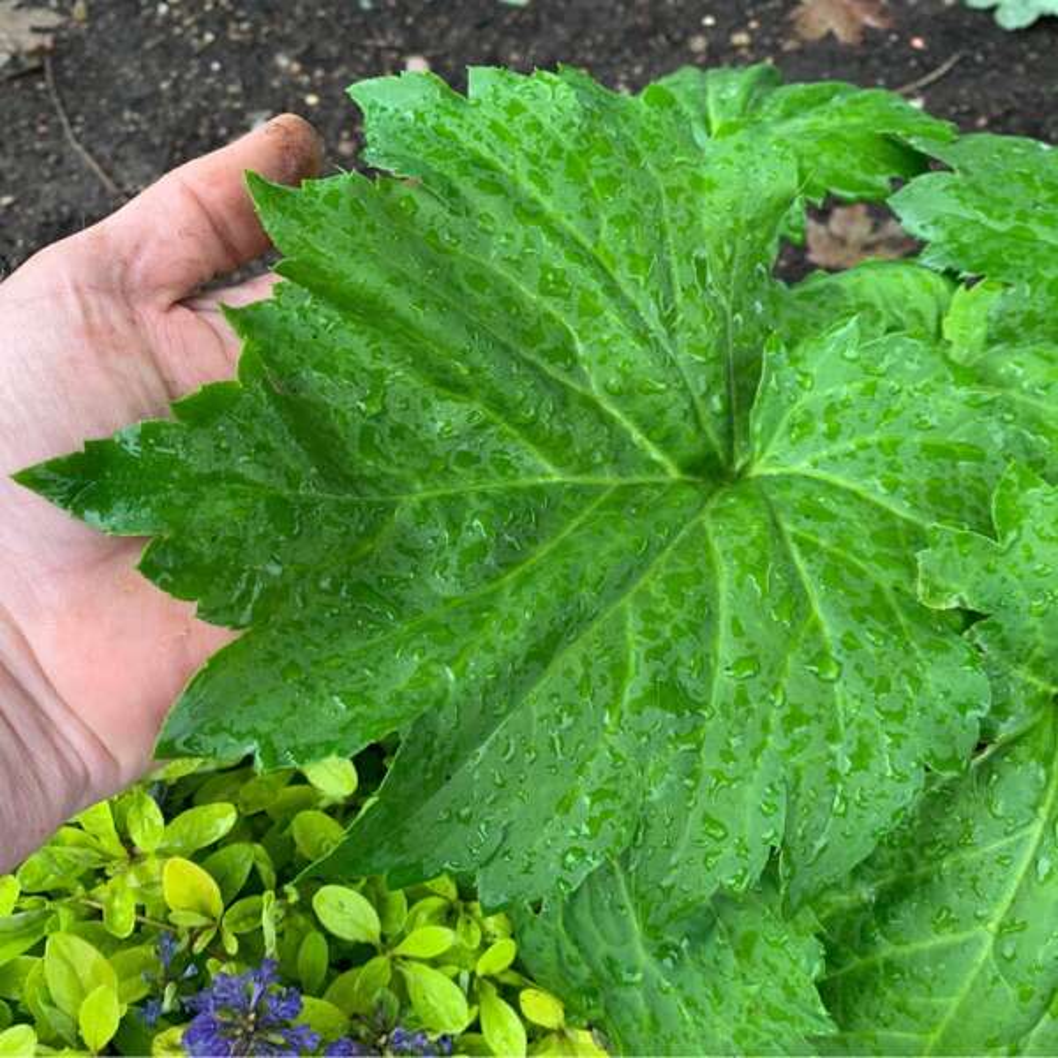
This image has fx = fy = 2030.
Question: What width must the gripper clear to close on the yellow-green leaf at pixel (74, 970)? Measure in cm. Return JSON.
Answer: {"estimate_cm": 1.8}

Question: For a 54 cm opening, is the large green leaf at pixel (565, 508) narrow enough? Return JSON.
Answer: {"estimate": true}

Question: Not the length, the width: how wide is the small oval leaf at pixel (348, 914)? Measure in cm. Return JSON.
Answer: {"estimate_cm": 1.4}

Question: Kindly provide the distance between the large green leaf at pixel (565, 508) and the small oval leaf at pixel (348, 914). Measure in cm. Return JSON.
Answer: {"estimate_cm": 16.8}

